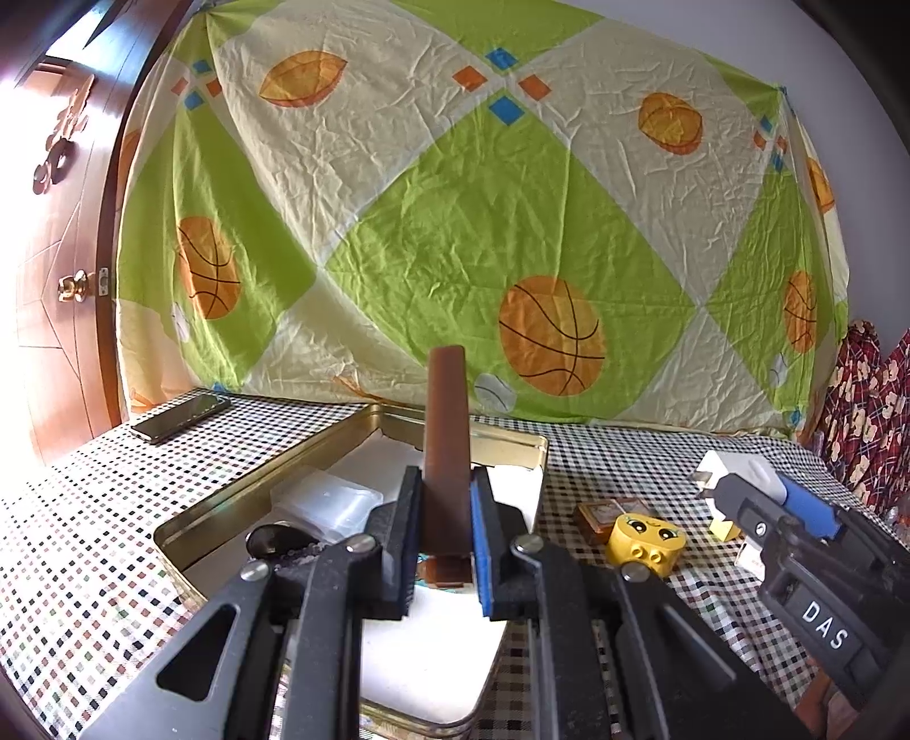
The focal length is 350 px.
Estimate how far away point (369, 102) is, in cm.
34.2
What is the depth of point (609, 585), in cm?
6.6
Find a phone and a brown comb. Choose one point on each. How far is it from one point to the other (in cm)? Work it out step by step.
Phone: pixel (194, 409), depth ≈ 40.1 cm
Brown comb: pixel (447, 438), depth ≈ 12.5 cm
Difference across the image ≈ 35.7 cm
Depth difference = 40.1 − 12.5 = 27.6 cm
Distance = √(difference across the image² + depth difference²) = √(35.7² + 27.6²) = 45.1 cm
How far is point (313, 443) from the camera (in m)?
0.291
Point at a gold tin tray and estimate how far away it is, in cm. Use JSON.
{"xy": [222, 515], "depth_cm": 19.3}
